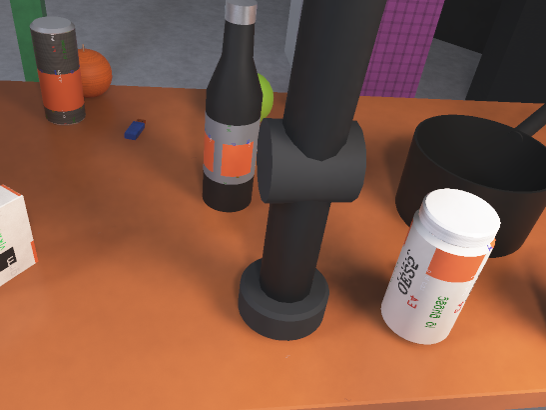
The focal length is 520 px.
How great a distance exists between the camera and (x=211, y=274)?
527mm

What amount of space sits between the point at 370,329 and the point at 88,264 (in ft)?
0.940

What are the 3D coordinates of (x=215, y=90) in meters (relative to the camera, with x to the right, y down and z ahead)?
(-0.059, -0.116, 0.529)

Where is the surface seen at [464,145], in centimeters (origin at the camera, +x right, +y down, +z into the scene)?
(25.6, -7.9, 69.4)

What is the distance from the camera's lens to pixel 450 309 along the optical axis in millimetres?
452

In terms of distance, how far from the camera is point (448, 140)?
68.9cm

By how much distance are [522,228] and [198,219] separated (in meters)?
0.366

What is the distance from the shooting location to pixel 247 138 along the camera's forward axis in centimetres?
55.6

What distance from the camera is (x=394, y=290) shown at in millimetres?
473

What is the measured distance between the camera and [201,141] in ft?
2.391

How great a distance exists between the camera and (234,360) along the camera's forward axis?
1.469 feet

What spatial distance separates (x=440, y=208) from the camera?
1.394ft

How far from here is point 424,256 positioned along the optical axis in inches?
16.84

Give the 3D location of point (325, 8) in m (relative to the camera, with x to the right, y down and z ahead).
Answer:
(0.030, -0.112, 0.298)

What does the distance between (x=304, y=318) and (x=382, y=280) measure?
0.131 meters
